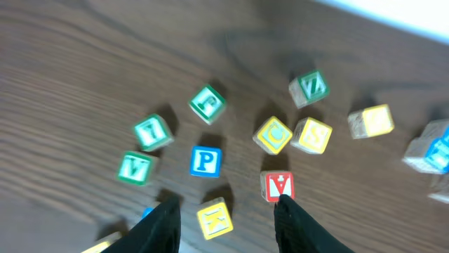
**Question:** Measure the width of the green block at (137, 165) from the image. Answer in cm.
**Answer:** Approximately 3.1 cm

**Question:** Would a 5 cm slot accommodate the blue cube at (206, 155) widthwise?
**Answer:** Yes

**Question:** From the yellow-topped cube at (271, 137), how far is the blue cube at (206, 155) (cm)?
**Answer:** Approximately 7.2 cm

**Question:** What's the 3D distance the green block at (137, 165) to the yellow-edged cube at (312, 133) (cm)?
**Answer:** Approximately 18.8 cm

